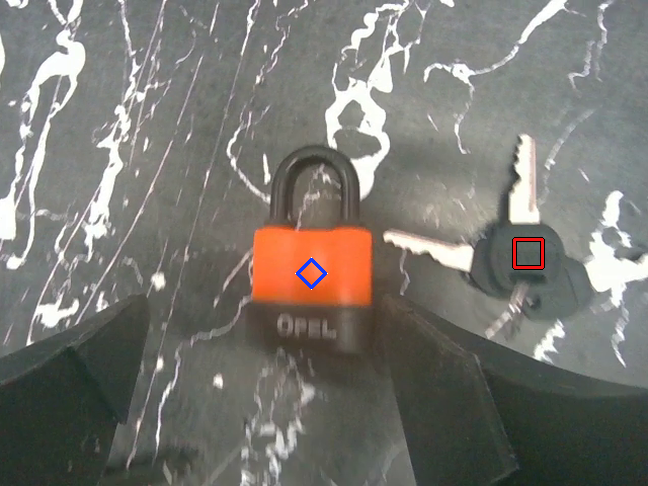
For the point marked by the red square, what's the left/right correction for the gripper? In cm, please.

9.5 right

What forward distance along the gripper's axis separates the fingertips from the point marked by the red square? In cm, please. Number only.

0.9

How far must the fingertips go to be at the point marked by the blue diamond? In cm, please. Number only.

2.3

